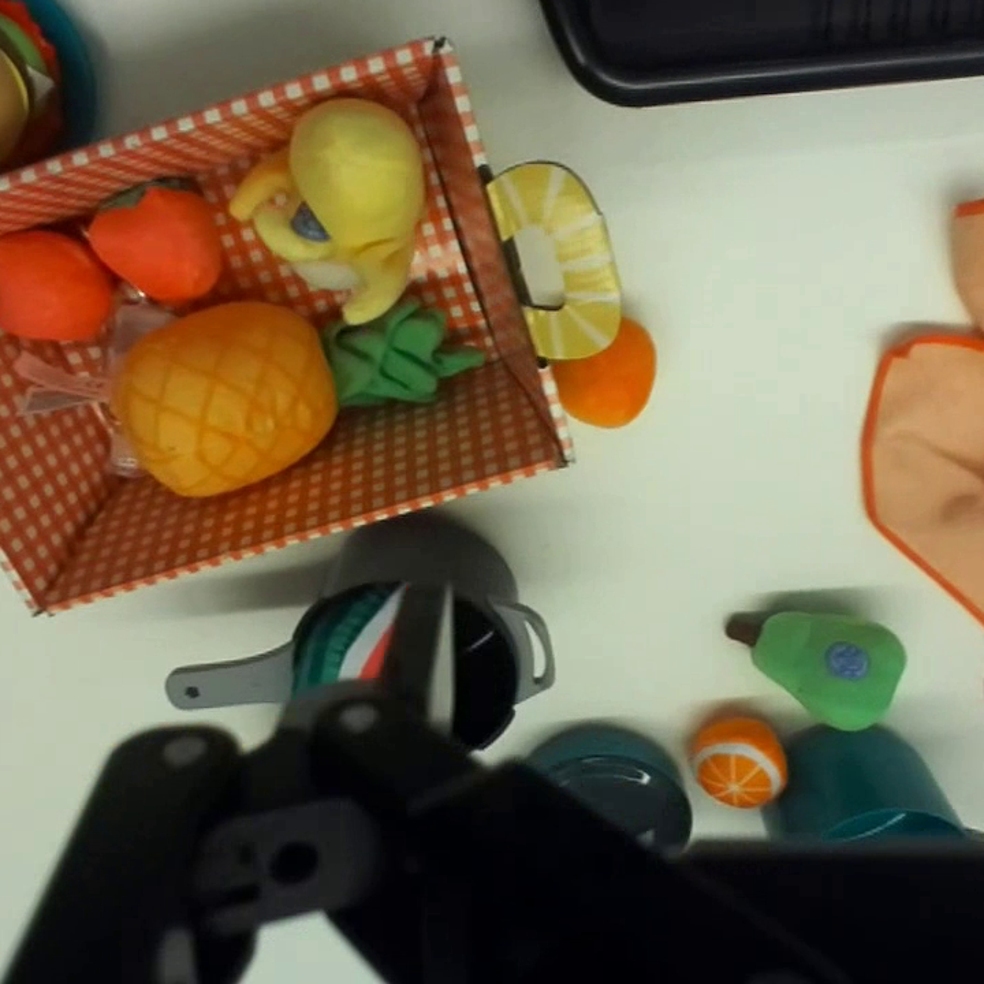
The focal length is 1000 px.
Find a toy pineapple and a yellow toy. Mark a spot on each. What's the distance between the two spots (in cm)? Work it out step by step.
Toy pineapple: pixel (228, 395), depth: about 42.1 cm
Yellow toy: pixel (358, 179), depth: about 35.9 cm
Offset across the image: about 9.6 cm
Depth offset = 42.1 - 35.9 = 6.2 cm
Total distance = sqrt(offset across the image^2 + depth offset^2) = sqrt(9.6^2 + 6.2^2) = 11.4 cm
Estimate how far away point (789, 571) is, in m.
0.578
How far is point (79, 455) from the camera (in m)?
0.496
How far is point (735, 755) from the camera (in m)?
0.587
